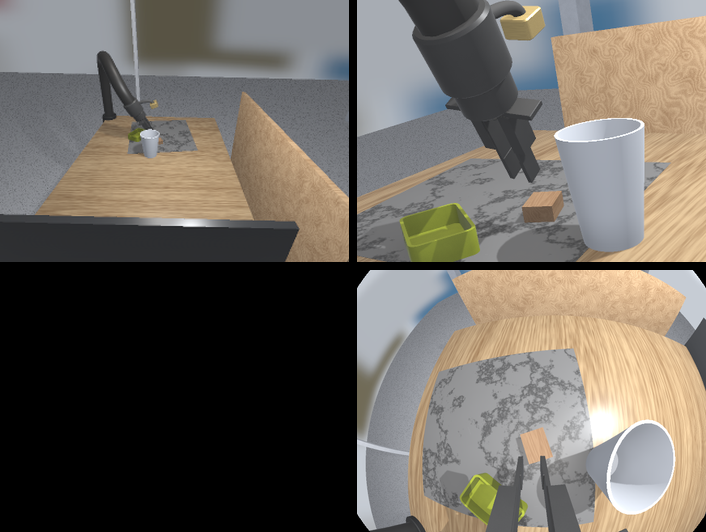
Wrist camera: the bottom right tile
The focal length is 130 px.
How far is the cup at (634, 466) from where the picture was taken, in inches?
The cup at (634, 466) sits about 4.7 inches away.

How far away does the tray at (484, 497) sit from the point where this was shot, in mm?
170 millimeters.

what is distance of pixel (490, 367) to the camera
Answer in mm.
Maybe 274 millimeters.

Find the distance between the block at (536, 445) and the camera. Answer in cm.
18.0 centimeters.

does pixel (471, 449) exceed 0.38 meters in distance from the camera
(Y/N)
N.

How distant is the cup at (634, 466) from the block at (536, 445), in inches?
Roughly 5.8 inches in a straight line.

